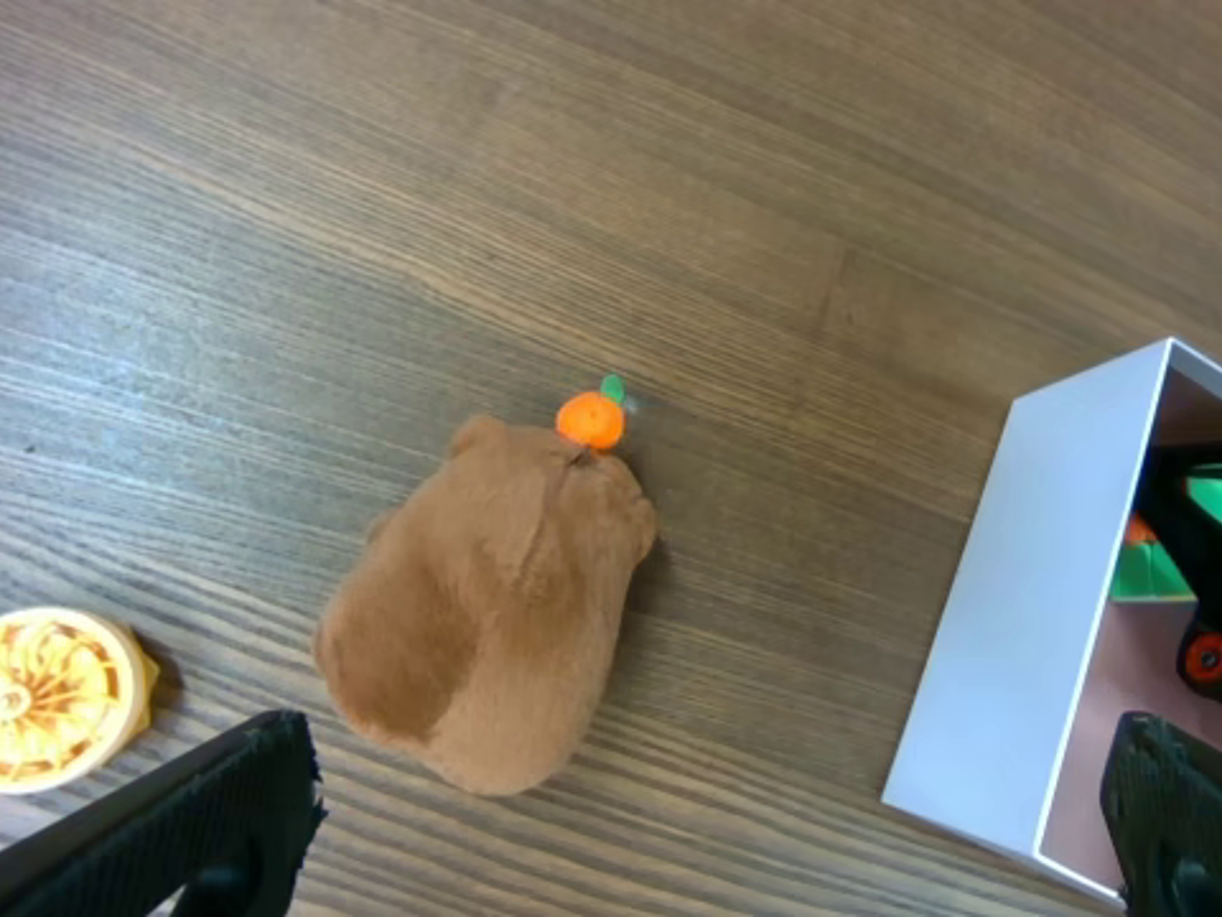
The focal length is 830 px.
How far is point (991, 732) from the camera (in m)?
0.28
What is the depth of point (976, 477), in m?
0.37
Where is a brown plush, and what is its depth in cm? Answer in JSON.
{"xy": [467, 635], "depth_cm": 21.8}
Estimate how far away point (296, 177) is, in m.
0.31
